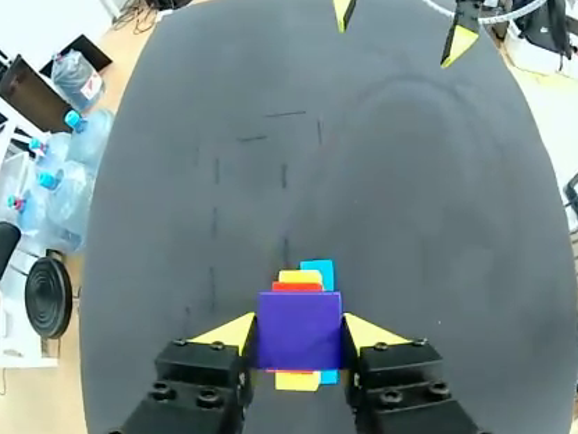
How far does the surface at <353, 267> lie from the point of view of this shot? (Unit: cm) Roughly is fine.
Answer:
30 centimetres.
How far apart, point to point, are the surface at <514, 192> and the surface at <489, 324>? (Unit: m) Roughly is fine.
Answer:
0.17 metres.
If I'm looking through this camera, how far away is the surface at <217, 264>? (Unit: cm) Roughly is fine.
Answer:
32 centimetres.
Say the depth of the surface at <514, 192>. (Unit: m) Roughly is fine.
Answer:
0.29 metres.
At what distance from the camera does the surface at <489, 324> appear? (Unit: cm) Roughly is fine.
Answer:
25 centimetres.
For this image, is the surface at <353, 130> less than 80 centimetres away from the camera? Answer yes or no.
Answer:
Yes.
